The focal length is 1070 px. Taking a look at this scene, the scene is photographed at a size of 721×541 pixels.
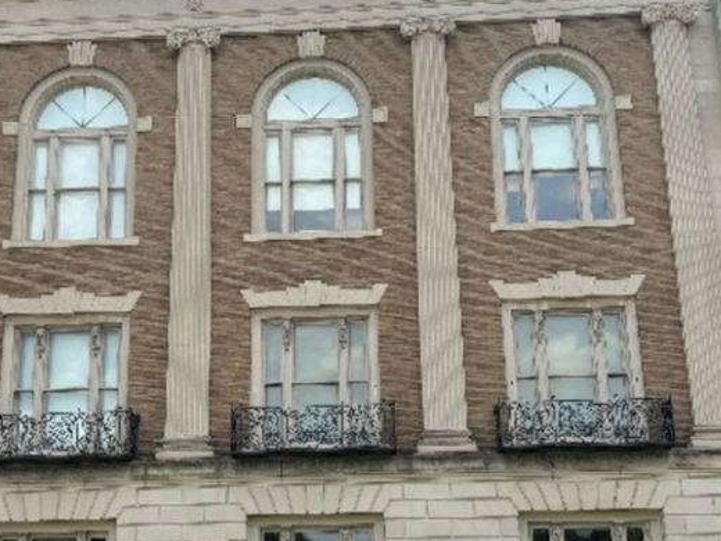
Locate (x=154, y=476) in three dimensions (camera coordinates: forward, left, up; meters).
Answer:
(19.47, 3.81, -3.81)

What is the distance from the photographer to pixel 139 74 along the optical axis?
22.8 meters

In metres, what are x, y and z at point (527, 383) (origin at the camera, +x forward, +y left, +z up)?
(20.28, -3.15, -2.14)

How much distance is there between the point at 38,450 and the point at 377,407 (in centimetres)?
641

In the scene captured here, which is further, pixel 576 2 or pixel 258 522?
pixel 576 2

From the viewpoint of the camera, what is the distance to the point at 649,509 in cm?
1916

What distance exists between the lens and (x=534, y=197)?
21.8 m

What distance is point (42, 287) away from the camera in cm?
2106

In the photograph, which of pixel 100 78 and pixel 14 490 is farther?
pixel 100 78

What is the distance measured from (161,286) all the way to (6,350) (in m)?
3.28

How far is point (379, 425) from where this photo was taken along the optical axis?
19647mm

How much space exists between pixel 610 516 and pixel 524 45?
9807 millimetres

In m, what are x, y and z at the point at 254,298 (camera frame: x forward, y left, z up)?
(20.73, 2.07, -0.56)

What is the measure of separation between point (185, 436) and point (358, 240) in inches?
202

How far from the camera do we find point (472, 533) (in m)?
19.0

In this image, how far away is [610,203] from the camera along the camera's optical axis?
71.1 feet

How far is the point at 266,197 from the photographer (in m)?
22.0

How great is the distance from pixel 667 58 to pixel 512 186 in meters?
4.13

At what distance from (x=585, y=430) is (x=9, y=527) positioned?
426 inches

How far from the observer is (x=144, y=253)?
2127 centimetres
